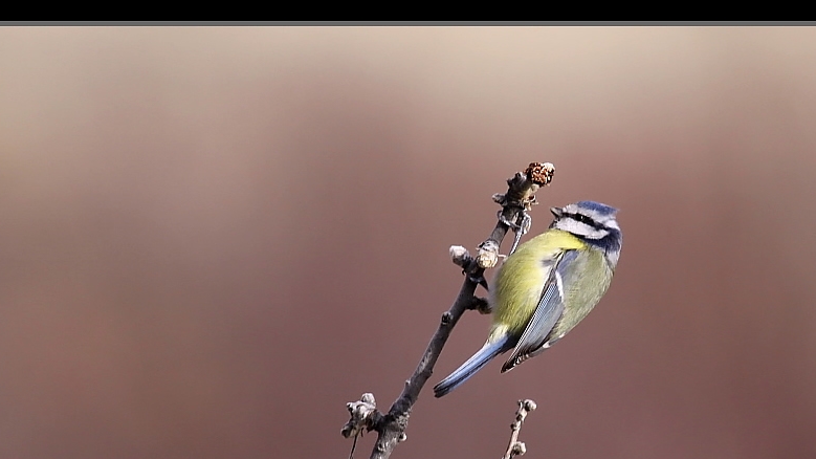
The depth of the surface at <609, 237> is 53.4 cm.
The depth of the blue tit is 52.1 cm.
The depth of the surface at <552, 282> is 52.5 cm.
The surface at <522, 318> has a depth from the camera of 50.3 cm.
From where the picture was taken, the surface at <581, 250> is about 53.6 cm away.
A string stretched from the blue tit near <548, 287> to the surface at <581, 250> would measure 2.9 cm.
